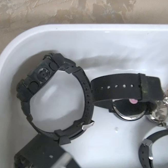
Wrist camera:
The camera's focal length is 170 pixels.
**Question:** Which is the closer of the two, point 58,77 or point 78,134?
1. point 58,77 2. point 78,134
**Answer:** 2. point 78,134

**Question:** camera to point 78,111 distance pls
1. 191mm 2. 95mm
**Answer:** 1. 191mm

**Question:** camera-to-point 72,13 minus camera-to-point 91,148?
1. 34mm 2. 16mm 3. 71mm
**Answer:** 1. 34mm

